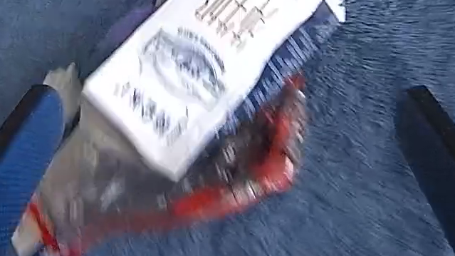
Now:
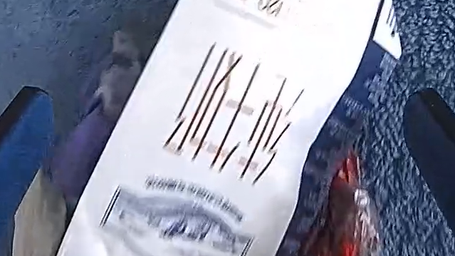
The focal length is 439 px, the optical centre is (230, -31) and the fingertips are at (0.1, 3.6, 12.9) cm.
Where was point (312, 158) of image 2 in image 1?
[273, 57]
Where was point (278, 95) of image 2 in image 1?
[263, 6]
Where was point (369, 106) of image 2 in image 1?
[316, 43]
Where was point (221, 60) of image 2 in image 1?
out of view
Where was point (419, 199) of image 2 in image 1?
[339, 116]
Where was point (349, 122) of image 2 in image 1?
[301, 46]
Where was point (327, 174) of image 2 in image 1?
[280, 75]
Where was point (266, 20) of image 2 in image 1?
out of view
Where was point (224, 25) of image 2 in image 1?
out of view
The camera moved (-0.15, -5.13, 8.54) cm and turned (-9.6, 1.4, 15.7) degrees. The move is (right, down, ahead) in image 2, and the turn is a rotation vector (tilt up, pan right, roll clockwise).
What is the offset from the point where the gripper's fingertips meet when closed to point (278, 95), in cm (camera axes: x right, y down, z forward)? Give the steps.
In image 1: (263, 6)
Lens distortion: small
Without the rotation = (263, 6) rotated by (9.6, -1.4, -15.7) degrees = (251, -76)
Parallax in y = -76 - 95 = -171 px
Pixels from centre = -76 - (-31) = -45 px
Depth = (focal length * move down - pixels from centre * move ahead) / parallax = (439 * (-5.13) - (-45) * 8.54) / (-171) = (-2252.07 - (-384.3)) / (-171) = -1867.77 / (-171) = 10.9 cm
Right of the camera = (x - centre x) * depth / focal length = (278 - 230) * 10.9 / 439 = 1.2 cm
Down from the camera = (y - centre y) * depth / focal length = (95 - (-31)) * 10.9 / 439 = 3.1 cm
Offset = (right, down, depth) - fingertips = (1.2, 3.1, 10.9) - (0.1, 3.6, 12.9) = (1.1, -0.5, -2.0) cm
Between the fingers? yes
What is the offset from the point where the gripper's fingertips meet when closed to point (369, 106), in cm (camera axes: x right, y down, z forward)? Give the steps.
In image 1: (316, 43)
Lens distortion: large, but it mostly cancels out here
Without the rotation = (316, 43) rotated by (9.6, -1.4, -15.7) degrees = (311, -55)
Parallax in y = -55 - 106 = -161 px
Pixels from centre = -55 - (-31) = -24 px
Depth = (focal length * move down - pixels from centre * move ahead) / parallax = (439 * (-5.13) - (-24) * 8.54) / (-161) = (-2252.07 - (-204.96)) / (-161) = -2047.11 / (-161) = 12.7 cm
Right of the camera ≈ 4.3 cm
Down from the camera ≈ 4.3 cm
Offset = (right, down, depth) - fingertips = (4.3, 4.3, 12.7) - (0.1, 3.6, 12.9) = (4.2, 0.7, -0.2) cm
Between the fingers? maybe
